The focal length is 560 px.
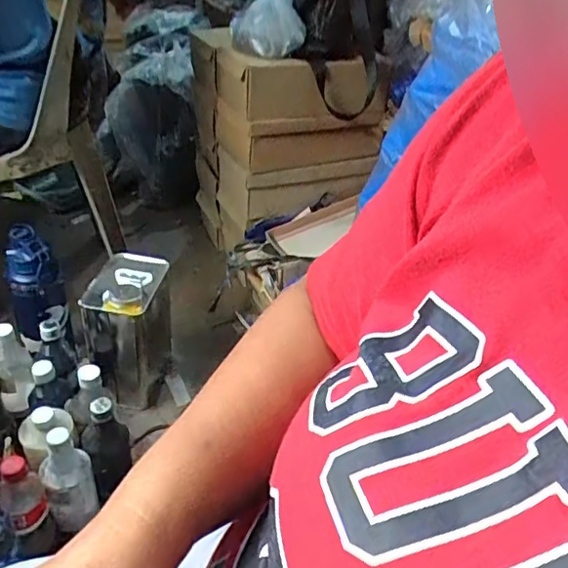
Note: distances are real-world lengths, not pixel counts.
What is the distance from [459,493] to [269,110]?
3.283 feet

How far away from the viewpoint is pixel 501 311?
19.7 centimetres

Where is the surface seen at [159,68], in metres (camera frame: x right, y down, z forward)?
(-0.344, -0.595, 1.545)

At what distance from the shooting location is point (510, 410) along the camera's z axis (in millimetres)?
183

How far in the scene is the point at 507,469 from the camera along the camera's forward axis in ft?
0.574

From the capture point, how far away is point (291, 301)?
1.223ft

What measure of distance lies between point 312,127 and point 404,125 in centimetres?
40.4

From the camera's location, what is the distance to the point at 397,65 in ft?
3.759

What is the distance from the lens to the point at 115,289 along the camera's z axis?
0.943m

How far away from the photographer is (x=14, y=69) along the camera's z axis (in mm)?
852

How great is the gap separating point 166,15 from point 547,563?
1721 millimetres

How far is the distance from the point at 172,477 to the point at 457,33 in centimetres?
67.3

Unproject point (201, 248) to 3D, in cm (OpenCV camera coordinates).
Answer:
(-21.4, -9.3, 145.3)

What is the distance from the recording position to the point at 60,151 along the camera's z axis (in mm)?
1086

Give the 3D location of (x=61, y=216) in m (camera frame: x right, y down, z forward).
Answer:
(-0.598, -0.183, 1.507)

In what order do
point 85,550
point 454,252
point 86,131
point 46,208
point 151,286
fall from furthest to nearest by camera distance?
1. point 46,208
2. point 86,131
3. point 151,286
4. point 85,550
5. point 454,252

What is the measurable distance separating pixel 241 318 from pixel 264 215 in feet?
0.755

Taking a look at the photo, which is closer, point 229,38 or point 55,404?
point 55,404

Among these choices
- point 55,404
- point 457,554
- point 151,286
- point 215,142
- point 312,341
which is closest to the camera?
point 457,554

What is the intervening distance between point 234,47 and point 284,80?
5.20 inches

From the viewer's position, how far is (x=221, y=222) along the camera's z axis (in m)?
1.427

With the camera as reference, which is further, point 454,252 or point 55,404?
point 55,404

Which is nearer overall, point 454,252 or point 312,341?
point 454,252
